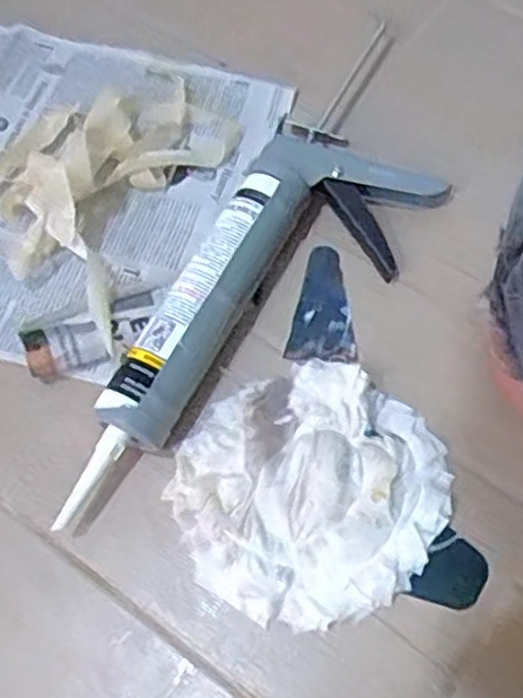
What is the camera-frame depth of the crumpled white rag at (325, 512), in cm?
52.4
